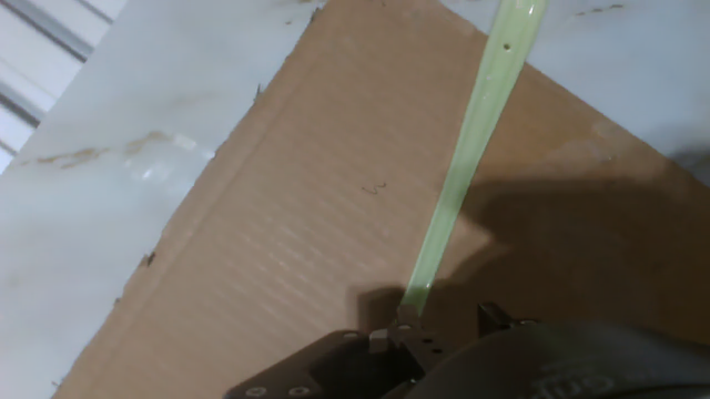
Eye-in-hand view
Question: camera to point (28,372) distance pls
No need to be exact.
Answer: Roughly 27 cm

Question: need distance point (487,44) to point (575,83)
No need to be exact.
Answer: Roughly 5 cm

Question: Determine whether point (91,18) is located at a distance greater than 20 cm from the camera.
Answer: Yes

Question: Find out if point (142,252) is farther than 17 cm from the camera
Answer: Yes

